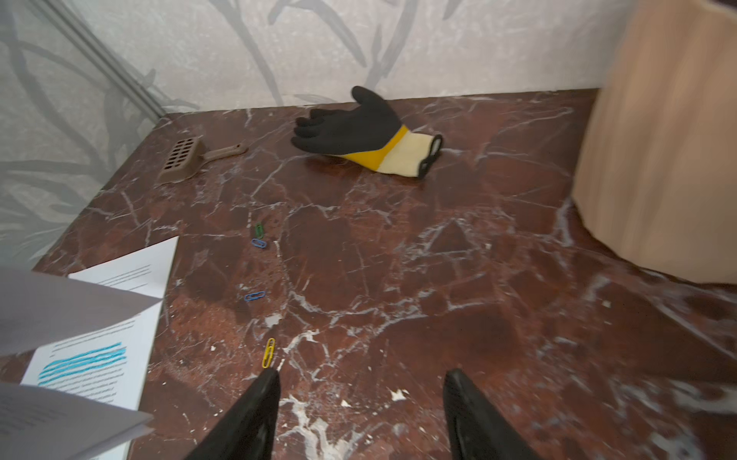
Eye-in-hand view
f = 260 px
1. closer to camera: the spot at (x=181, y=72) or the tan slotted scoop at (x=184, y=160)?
tan slotted scoop at (x=184, y=160)
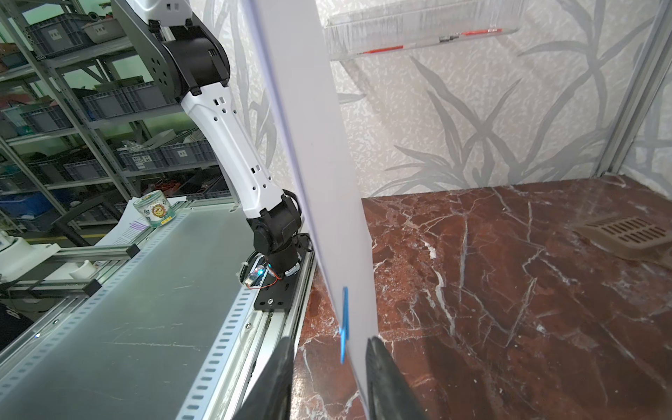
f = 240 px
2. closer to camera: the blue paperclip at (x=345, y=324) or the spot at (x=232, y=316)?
blue paperclip at (x=345, y=324)
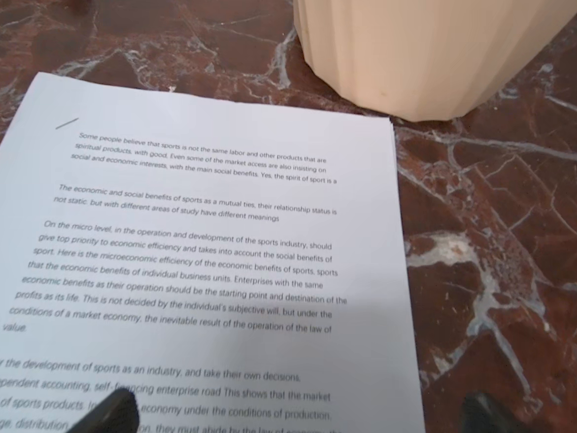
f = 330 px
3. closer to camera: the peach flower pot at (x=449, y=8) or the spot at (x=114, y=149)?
peach flower pot at (x=449, y=8)
